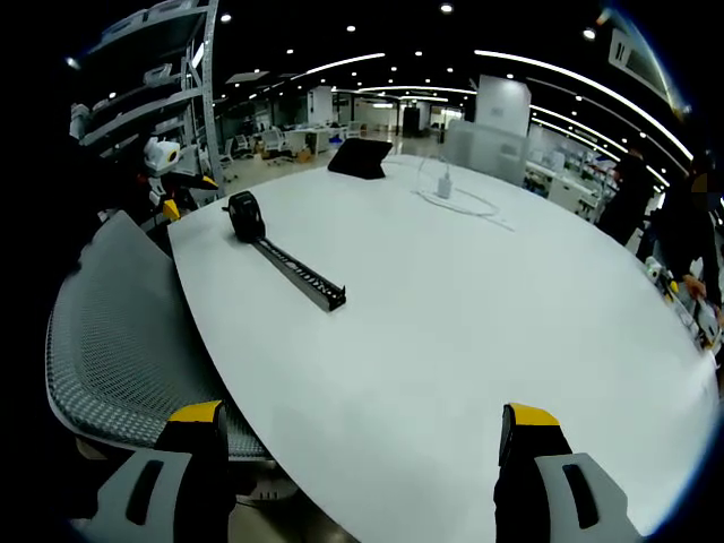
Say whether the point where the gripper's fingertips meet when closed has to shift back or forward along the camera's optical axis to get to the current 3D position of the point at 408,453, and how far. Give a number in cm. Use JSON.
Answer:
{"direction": "forward", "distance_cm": 2.8}

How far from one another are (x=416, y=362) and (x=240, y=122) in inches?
248.00

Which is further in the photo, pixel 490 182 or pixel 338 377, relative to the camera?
pixel 490 182

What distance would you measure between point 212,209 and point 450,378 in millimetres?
679

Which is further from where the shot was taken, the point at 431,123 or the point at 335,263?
the point at 431,123

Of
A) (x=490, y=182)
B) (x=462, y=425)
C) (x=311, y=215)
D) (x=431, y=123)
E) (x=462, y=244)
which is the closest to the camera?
(x=462, y=425)

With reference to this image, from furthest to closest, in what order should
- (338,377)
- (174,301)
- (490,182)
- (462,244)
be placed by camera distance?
(490,182)
(462,244)
(174,301)
(338,377)

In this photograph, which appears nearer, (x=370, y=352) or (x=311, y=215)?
(x=370, y=352)

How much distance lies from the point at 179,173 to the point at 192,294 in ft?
0.92

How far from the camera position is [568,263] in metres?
0.37

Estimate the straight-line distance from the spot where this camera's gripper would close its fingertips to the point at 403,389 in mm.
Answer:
85

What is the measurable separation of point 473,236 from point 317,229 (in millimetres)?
294

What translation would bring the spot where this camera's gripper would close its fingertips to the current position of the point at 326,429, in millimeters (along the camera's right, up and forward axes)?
(-34, -53, 43)

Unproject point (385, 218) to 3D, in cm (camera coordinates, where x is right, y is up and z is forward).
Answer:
(4.2, 13.5, 45.4)

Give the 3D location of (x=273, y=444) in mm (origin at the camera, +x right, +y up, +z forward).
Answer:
(-72, -125, 152)

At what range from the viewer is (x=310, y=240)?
0.39m

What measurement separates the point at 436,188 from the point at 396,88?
616.8cm

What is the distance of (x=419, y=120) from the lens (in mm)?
4717

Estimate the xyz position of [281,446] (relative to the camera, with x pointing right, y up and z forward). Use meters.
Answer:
(-0.066, -0.126, 0.152)

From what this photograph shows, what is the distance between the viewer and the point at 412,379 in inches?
8.12

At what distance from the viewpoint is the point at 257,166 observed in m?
3.64

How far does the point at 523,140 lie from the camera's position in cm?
85.4

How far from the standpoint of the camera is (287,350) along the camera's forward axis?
0.23m

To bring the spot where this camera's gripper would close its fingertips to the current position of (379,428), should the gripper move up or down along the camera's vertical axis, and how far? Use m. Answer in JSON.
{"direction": "down", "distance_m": 0.052}

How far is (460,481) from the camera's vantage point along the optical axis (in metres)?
0.13

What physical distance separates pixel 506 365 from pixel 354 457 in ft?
0.58

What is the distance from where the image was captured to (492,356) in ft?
0.73
